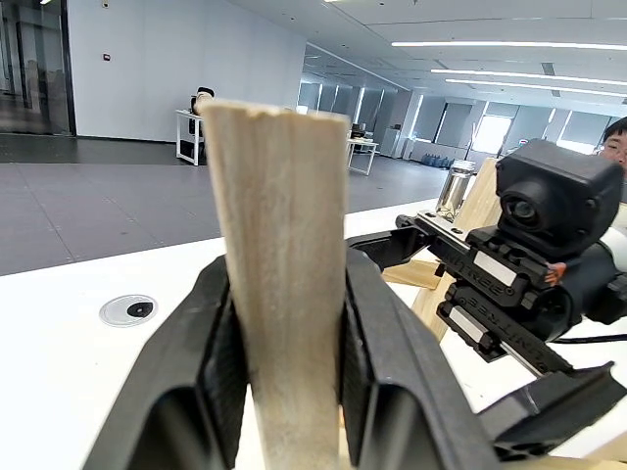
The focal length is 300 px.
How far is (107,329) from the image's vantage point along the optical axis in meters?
0.314

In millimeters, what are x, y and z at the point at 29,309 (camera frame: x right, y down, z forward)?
(-299, 70, 316)

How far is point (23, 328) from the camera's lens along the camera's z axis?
0.961 feet

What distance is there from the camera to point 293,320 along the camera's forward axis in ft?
0.210

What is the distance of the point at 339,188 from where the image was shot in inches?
2.29

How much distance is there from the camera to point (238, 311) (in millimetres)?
65

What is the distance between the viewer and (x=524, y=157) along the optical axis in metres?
0.148

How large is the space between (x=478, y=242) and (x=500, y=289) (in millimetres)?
27

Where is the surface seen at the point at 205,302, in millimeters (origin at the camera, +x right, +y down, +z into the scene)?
(-22, 12, 64)

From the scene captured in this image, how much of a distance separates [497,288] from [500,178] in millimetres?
58

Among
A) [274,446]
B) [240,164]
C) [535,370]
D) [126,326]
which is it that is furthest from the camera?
[126,326]

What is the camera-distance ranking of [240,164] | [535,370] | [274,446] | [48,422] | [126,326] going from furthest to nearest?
[126,326]
[48,422]
[535,370]
[274,446]
[240,164]

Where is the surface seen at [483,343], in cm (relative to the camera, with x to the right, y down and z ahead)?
(9.8, 5.5, 16.6)

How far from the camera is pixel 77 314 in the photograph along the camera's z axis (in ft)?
1.068

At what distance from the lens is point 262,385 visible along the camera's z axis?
7.3cm

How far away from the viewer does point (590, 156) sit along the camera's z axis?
5.48 inches

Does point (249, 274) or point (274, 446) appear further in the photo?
point (274, 446)

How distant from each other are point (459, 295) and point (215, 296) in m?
0.159

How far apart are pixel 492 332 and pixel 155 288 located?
38.4 centimetres

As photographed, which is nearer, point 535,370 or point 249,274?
point 249,274

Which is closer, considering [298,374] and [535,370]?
[298,374]

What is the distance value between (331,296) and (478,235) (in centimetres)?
14.0
